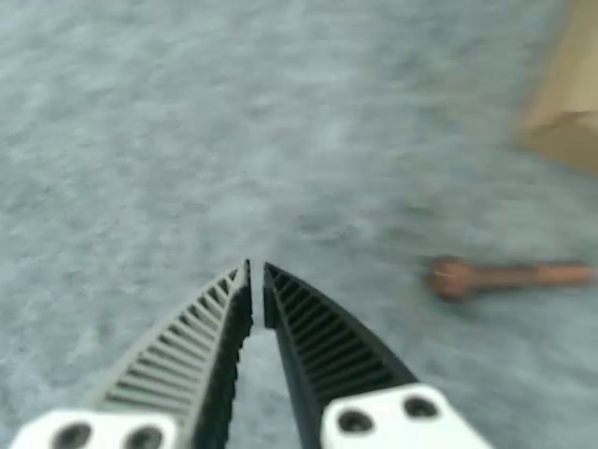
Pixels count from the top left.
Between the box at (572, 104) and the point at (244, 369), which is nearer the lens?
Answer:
The box at (572, 104).
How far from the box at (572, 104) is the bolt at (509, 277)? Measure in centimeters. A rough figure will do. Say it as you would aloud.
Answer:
Seven centimetres.
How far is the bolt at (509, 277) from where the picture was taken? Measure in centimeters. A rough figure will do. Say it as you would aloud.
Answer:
Seventeen centimetres.
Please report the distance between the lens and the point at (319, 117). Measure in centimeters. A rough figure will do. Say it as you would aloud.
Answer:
Eighteen centimetres.
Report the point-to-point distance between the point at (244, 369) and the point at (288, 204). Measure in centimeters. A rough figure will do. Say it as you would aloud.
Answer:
Seven centimetres.
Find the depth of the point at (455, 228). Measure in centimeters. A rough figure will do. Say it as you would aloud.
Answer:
Eighteen centimetres.
